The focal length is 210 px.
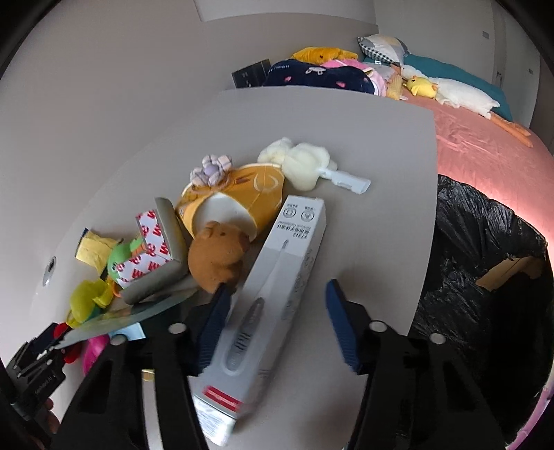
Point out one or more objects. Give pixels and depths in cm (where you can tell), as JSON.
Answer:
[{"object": "brown plush bear", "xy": [218, 256], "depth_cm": 11.6}, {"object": "black trash bag", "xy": [456, 254], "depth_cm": 32.4}, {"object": "white thermometer box", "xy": [274, 287], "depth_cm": 11.3}, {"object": "pink bed", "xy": [485, 142]}, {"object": "orange paper cup", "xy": [239, 197], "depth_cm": 14.7}]

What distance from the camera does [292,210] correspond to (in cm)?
13.8

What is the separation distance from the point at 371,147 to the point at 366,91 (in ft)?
1.192

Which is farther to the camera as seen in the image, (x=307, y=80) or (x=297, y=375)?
(x=307, y=80)

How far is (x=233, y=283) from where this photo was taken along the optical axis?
122 millimetres

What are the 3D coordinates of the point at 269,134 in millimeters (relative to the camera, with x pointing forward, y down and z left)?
(253, -128, 12)

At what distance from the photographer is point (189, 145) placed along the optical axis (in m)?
0.288

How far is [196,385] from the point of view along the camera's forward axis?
8.5 cm

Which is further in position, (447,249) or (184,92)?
(184,92)

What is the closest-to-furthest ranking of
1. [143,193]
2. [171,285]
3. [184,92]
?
[171,285], [143,193], [184,92]

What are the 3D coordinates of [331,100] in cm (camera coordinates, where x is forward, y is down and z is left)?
(29.4, -22.1, -8.8)

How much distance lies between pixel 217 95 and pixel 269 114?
261mm

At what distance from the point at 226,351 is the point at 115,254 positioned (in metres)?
0.134

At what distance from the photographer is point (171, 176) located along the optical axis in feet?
0.810

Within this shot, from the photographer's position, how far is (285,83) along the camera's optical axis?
0.458 m

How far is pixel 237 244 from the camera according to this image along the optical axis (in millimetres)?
121

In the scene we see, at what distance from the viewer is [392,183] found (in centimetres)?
17.0

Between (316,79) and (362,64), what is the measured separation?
41.3cm
